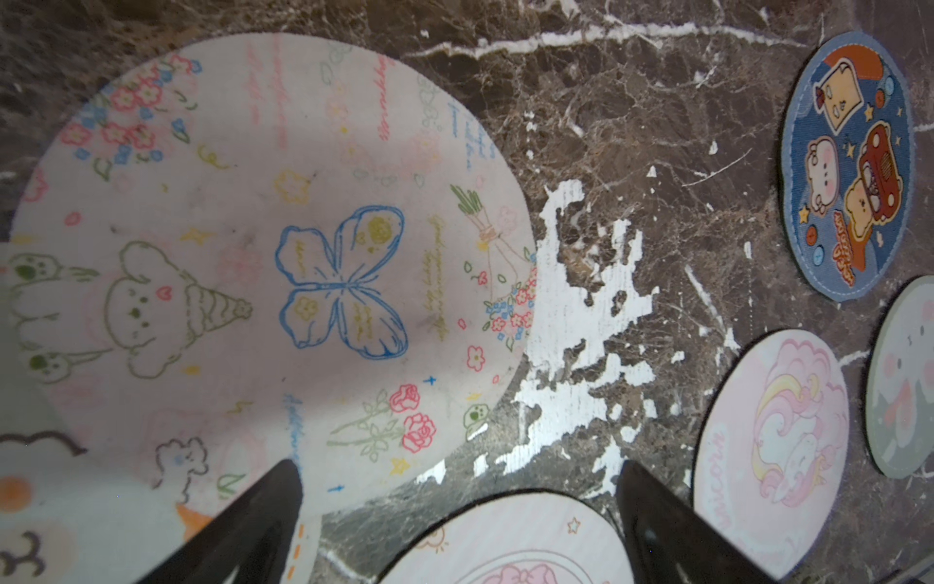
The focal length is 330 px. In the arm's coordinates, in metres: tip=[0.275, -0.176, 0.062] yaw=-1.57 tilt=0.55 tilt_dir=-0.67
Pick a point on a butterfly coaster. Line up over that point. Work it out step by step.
Butterfly coaster: at (284, 282)
Spot straight below the gripper: (417, 408)
Gap right in the picture ≈ -0.051 m
Gap up in the picture ≈ 0.052 m
Picture right, in the arm's axes = (cos(yaw), sin(yaw)) = (cos(-1.57), sin(-1.57)) = (0.001, -1.000)
Picture up, in the arm's axes = (-sin(yaw), cos(yaw)) = (1.000, 0.001)
Move = gap right × picture right + gap up × picture up = -0.051 × (0.001, -1.000) + 0.052 × (1.000, 0.001) = (0.052, 0.051) m
New position = tip + move = (0.275, -0.176) + (0.052, 0.051) = (0.327, -0.125) m
Distance to move = √(0.052² + 0.051²) = 0.073 m
Lined up before moving (within 0.02 m)? 0.073 ≥ 0.02, so no
